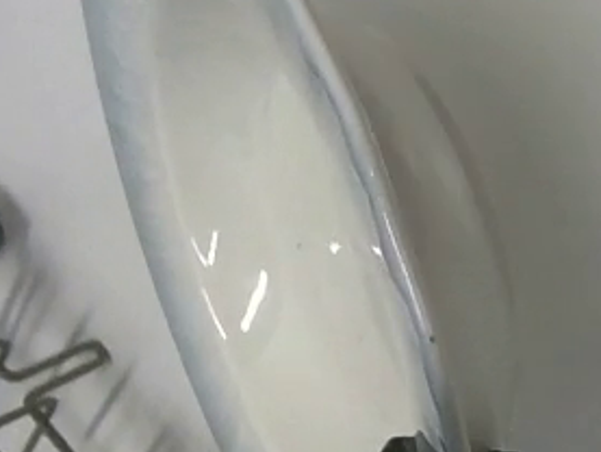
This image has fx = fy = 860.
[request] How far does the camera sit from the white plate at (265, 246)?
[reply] I'd say 226 mm.
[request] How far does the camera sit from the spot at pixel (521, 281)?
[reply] I'd say 239 mm.
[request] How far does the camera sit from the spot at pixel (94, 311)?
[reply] I'd say 370 mm.
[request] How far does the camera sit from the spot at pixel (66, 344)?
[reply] I'd say 384 mm.
